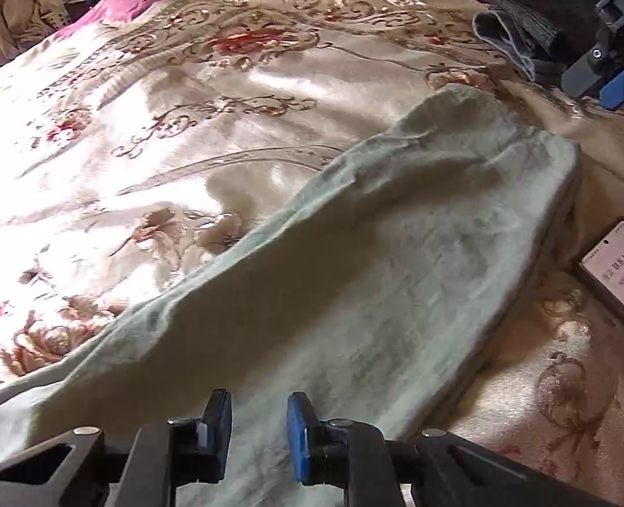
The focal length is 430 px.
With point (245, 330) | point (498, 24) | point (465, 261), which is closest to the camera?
point (245, 330)

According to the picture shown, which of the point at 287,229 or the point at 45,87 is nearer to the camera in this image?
the point at 287,229

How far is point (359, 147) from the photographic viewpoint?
0.943ft

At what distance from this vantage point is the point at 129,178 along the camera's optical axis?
0.35 m

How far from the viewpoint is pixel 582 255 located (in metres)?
0.25

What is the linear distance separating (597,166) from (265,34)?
0.43m

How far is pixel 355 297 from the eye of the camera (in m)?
0.23

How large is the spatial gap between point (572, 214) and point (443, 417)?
18.7 cm

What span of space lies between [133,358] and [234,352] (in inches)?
1.98

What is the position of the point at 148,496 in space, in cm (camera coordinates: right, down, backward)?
(-2.7, 4.1, -6.0)

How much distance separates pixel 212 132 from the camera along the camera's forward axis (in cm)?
38.1

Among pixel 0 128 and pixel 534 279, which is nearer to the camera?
pixel 534 279

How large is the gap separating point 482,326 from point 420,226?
0.07 m

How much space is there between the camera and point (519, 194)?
0.844 feet

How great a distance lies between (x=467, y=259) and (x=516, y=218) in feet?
0.16

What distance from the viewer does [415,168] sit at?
0.27m

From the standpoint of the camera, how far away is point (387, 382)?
0.20 meters

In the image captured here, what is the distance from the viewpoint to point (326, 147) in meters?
0.33

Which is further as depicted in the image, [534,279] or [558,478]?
[534,279]

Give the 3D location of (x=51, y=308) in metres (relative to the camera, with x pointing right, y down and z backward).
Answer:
(-0.175, 0.034, -0.249)

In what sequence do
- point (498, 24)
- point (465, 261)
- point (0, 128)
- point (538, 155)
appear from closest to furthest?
point (465, 261) → point (538, 155) → point (498, 24) → point (0, 128)

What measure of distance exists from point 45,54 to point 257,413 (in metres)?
0.96

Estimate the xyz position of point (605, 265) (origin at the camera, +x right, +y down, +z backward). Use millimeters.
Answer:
(197, 2, -236)
